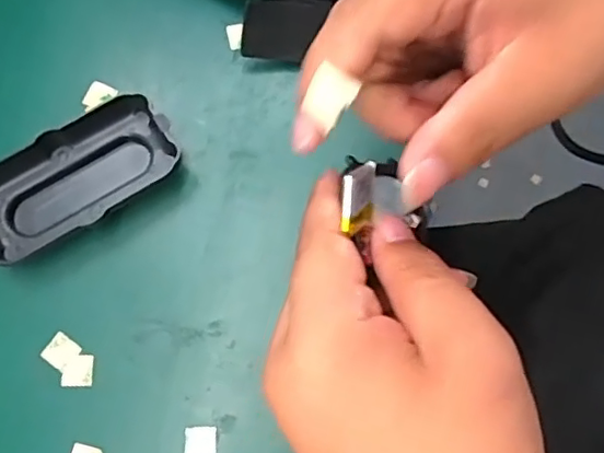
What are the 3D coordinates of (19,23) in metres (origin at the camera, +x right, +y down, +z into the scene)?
(-0.167, -0.120, 0.379)

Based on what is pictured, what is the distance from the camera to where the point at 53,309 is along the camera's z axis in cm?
34.0

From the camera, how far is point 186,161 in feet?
1.18

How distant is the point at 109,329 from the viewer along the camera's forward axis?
34.0 centimetres

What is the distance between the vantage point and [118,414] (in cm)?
33.2

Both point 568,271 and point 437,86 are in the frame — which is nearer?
point 437,86

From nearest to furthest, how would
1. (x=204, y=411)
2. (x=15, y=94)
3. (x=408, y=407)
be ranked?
(x=408, y=407) → (x=204, y=411) → (x=15, y=94)

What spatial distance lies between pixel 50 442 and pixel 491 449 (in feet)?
0.78

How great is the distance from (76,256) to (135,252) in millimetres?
31

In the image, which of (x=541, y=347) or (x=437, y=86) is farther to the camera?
(x=541, y=347)

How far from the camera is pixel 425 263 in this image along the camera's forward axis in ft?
0.71

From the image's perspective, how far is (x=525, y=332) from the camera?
36.0 centimetres

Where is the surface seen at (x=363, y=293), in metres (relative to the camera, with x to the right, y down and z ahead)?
(0.019, 0.021, 0.202)

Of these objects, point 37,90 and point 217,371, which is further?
point 37,90

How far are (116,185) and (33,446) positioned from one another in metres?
0.14

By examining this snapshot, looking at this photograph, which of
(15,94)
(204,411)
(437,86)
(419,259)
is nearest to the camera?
(419,259)

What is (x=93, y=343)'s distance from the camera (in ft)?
1.11

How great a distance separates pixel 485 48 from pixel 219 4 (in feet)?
0.69

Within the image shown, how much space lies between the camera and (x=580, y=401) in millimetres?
317

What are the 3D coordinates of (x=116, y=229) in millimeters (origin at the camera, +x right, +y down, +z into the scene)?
(-101, 1, 350)

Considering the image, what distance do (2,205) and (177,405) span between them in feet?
0.46

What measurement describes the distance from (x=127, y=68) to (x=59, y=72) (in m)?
0.04

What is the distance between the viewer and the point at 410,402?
18.3 cm
